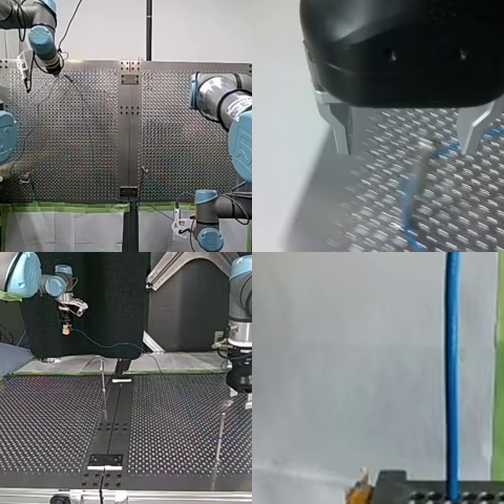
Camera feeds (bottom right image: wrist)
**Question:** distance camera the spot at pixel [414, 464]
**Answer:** 481 millimetres from the camera.

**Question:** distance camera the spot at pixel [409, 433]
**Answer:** 469 millimetres from the camera.

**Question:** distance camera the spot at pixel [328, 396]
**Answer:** 491 millimetres from the camera.

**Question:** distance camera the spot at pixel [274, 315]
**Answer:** 465 millimetres from the camera.

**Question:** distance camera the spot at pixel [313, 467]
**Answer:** 546 millimetres from the camera.

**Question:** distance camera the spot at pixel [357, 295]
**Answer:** 426 millimetres from the camera.

